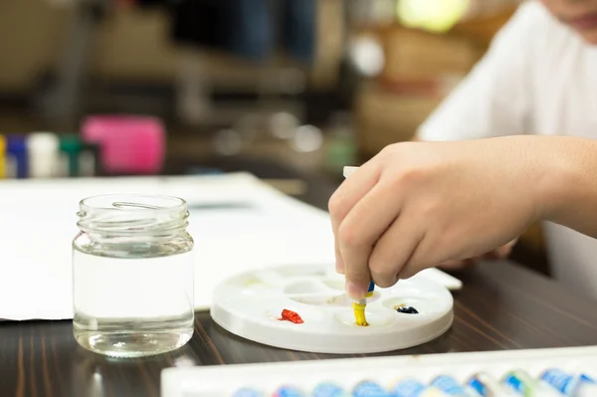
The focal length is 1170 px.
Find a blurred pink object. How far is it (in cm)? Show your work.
Location: (127, 142)
Edges: (82, 127), (164, 155)
Size in the image = sqrt((164 - 82)^2 + (155 - 127)^2) = 87 px
Real size: about 11.9 cm
Distance = focal length * real size / size in the image = 1170 * 11.9 / 87 = 160.0 cm
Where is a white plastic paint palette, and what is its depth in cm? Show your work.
Location: (328, 311)
Edges: (213, 303), (452, 319)
Size in the image = sqrt((452 - 213)^2 + (319 - 303)^2) = 240 px
Real size: about 15.9 cm
Distance = focal length * real size / size in the image = 1170 * 15.9 / 240 = 77.5 cm
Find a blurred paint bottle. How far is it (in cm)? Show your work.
Location: (43, 154)
Edges: (42, 132), (45, 177)
Size in the image = sqrt((45 - 42)^2 + (177 - 132)^2) = 45 px
Real size: about 5.6 cm
Distance = focal length * real size / size in the image = 1170 * 5.6 / 45 = 145.6 cm
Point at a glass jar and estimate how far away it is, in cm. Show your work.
Location: (132, 275)
Edges: (132, 195), (132, 356)
Size in the image = 356 - 195 = 161 px
Real size: about 10.2 cm
Distance = focal length * real size / size in the image = 1170 * 10.2 / 161 = 74.1 cm
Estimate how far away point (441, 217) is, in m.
0.733
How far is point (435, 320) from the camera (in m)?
0.768
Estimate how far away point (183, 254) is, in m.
0.754
